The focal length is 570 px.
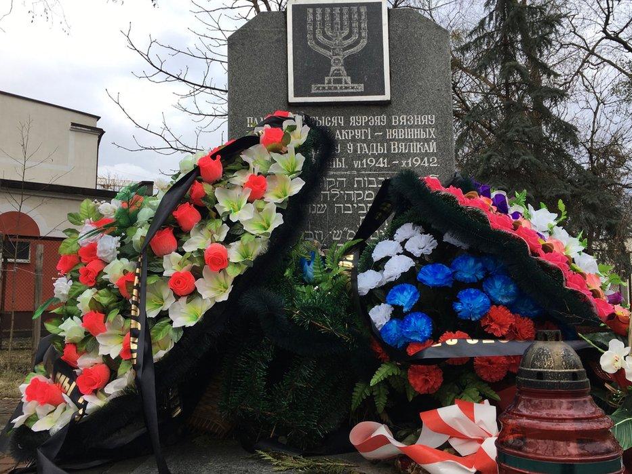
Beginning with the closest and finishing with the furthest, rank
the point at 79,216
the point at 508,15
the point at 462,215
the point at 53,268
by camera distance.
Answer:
the point at 462,215, the point at 79,216, the point at 508,15, the point at 53,268

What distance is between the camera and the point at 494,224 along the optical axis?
191cm

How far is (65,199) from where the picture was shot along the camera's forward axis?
13.8m

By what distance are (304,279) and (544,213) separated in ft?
4.56

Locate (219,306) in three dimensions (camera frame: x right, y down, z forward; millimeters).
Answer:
(-329, 238, 1931)

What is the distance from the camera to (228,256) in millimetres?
2016

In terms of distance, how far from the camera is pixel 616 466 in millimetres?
1165

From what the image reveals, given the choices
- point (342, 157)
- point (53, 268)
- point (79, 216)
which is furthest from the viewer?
point (53, 268)

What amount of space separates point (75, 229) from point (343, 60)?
207 cm

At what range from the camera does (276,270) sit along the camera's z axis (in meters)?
2.09

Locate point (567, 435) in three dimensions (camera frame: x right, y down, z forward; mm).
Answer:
(511, 403, 1150)

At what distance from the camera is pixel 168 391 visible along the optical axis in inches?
80.7

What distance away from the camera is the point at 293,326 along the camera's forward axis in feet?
5.96

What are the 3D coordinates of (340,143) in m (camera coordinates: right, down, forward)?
(0.16, -0.62, 3.74)

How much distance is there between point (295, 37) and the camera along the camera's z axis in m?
3.78

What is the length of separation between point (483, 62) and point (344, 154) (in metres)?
6.94

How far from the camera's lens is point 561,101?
909cm

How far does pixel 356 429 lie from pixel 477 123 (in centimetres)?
891

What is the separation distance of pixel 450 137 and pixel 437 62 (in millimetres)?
527

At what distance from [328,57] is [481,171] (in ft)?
17.4

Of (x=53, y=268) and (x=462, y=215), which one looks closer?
(x=462, y=215)

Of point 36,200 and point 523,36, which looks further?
point 36,200
